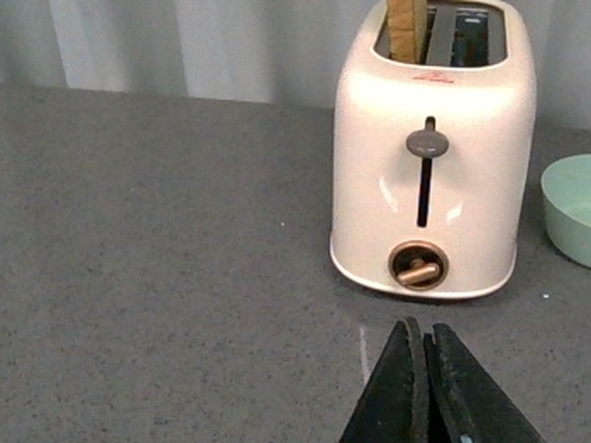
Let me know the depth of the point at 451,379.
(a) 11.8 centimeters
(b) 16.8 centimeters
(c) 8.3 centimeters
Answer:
c
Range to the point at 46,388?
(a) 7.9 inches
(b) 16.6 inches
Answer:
b
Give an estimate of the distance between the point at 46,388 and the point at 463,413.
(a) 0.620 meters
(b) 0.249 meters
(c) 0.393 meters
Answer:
c
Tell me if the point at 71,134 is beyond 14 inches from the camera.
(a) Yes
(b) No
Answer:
a
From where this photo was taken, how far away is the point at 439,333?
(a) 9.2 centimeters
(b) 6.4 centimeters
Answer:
a
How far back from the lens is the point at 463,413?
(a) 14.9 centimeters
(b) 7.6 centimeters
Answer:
b
